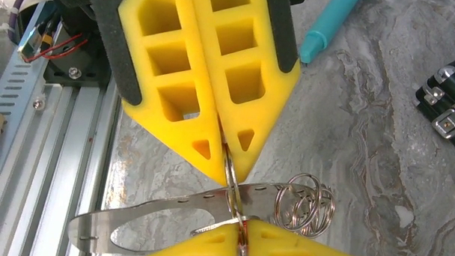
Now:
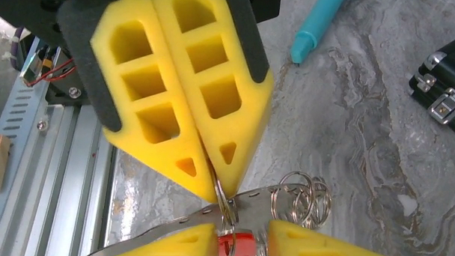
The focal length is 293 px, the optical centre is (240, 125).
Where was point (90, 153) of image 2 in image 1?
[87, 137]
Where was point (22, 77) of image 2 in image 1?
[20, 52]
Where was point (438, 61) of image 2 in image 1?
[449, 75]
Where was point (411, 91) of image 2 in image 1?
[417, 102]
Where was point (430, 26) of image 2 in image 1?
[440, 37]
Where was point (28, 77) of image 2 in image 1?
[26, 52]
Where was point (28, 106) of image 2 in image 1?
[25, 83]
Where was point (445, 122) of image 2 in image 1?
[448, 137]
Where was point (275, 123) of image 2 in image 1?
[278, 123]
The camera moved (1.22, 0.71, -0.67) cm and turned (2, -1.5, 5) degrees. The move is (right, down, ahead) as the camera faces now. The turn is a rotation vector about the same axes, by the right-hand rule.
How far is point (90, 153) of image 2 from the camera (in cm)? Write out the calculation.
Same point in image 1: (87, 137)
Lens distortion: small
With the camera's turn undone = (87, 137) rotated by (-2, 1.5, -5) degrees = (98, 160)
Disparity in x = 98 - 90 = 8 px, too small to triangulate
Estimated depth ~ 31.4 cm
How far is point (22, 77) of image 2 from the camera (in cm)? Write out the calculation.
Same point in image 1: (20, 52)
Lens distortion: small
With the camera's turn undone = (20, 52) rotated by (-2, 1.5, -5) degrees = (28, 83)
Disparity in x = 28 - 22 = 6 px, too small to triangulate
Estimated depth ~ 33.9 cm
